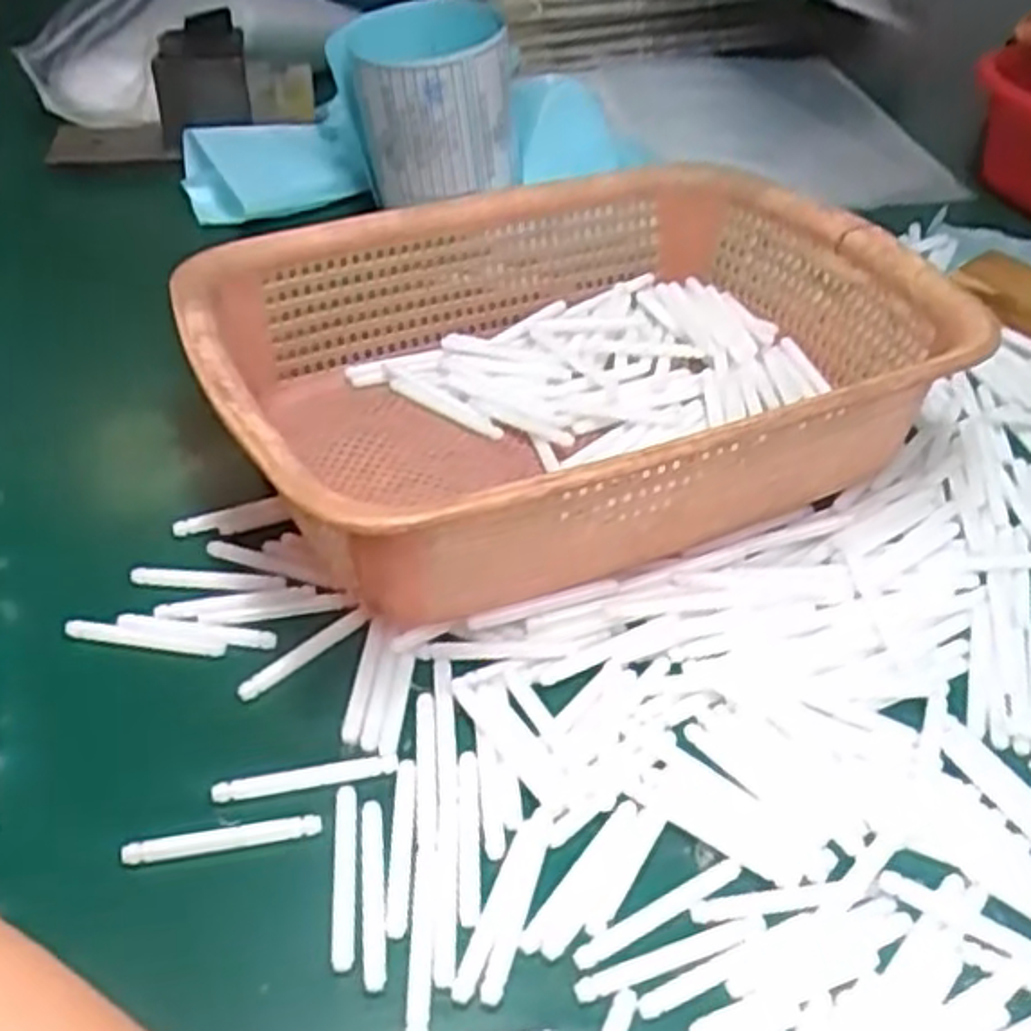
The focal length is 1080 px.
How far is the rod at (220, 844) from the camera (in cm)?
32.8
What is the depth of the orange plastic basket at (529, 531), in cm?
45.4
